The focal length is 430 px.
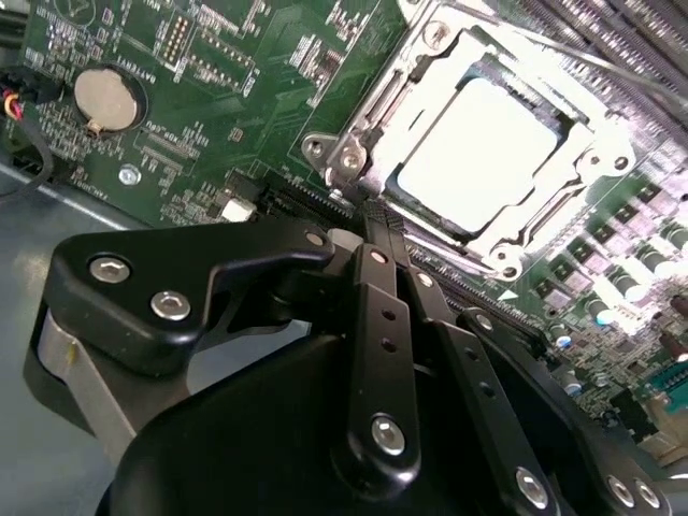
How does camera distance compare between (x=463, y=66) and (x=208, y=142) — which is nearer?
(x=463, y=66)

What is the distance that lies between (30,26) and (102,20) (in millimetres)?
23

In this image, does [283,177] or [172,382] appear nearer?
[172,382]

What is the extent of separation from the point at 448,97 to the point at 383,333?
0.283 feet

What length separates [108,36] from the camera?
5.26 inches

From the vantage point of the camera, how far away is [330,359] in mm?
82

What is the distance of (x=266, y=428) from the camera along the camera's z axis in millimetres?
63

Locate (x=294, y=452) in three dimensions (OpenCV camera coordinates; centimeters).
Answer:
(-0.7, 2.8, 6.1)

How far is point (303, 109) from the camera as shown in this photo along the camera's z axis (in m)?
0.144

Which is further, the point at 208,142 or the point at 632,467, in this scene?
the point at 208,142

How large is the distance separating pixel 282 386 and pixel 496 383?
0.044 m

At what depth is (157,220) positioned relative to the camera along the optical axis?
0.548 feet

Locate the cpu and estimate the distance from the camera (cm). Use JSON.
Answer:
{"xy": [477, 149], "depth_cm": 14.2}

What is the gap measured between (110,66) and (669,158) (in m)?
0.194

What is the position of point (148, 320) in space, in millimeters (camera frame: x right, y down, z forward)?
(-30, 10, 67)

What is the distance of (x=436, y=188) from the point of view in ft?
0.490

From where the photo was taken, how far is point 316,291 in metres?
0.109

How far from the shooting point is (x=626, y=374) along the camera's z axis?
206 mm
